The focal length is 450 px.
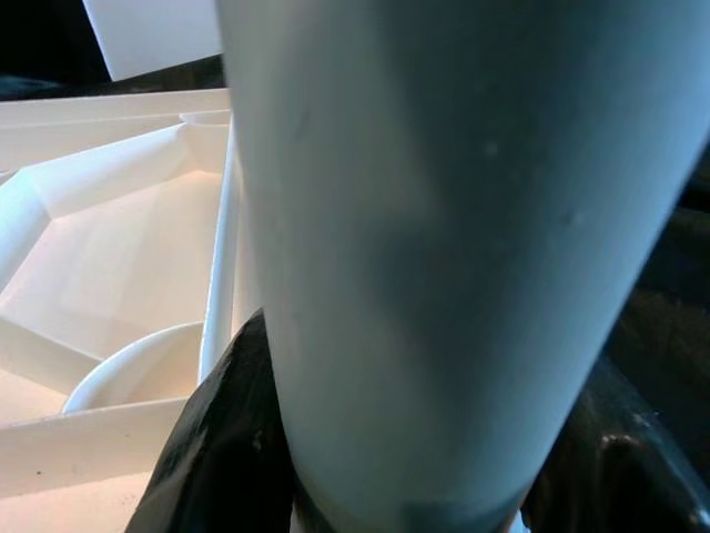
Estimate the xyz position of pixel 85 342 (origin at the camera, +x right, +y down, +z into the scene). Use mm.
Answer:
(-103, 31, 170)

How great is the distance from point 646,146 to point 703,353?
0.15m

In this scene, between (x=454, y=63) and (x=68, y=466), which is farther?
(x=68, y=466)

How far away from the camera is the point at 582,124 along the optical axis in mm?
42

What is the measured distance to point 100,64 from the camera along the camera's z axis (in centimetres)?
50.4

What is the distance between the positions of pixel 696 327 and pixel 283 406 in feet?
0.57

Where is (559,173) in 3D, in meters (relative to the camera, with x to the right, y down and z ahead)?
(0.020, -0.009, 0.044)

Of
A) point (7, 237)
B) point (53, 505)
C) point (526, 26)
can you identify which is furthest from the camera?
point (7, 237)

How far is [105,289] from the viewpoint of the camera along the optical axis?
0.20 metres

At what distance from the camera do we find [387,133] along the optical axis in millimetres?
43

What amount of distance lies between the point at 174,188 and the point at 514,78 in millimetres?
259

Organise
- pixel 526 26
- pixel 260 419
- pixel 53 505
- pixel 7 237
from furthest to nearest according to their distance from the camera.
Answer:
pixel 7 237
pixel 53 505
pixel 260 419
pixel 526 26

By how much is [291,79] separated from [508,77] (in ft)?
0.07

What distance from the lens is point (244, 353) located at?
0.07 meters

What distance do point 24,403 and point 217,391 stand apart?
0.12m

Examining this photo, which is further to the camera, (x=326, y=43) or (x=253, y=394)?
(x=253, y=394)

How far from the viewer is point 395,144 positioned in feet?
0.14

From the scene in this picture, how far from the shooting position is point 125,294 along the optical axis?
0.20 m

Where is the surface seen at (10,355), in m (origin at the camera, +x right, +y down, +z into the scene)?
(-0.130, 0.035, 0.167)

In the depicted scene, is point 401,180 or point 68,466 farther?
point 68,466

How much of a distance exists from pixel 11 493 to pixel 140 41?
1.692ft

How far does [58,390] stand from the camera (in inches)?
5.83

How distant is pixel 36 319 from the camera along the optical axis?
0.19 m
